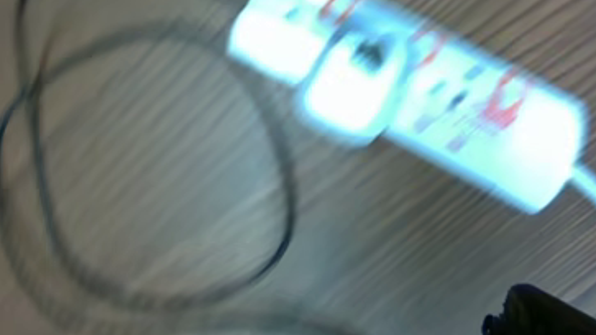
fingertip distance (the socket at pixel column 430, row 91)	24 centimeters
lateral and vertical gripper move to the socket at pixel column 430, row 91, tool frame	right: 10 centimeters and down: 4 centimeters
